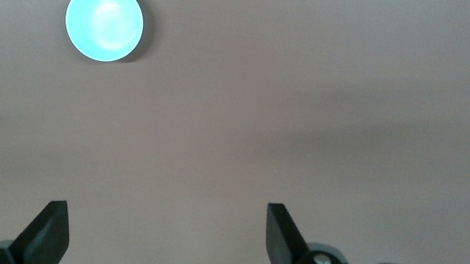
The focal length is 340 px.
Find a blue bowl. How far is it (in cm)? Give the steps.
Location: (105, 14)
Edge pixels: (65, 22), (142, 22)
Apparent size = 142 - 65 = 77 px
True size ≈ 11.9 cm
Depth = focal length × true size / apparent size = 340 × 11.9 / 77 = 52.5 cm
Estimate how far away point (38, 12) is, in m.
0.56
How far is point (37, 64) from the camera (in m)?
0.57
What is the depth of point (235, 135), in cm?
59.1
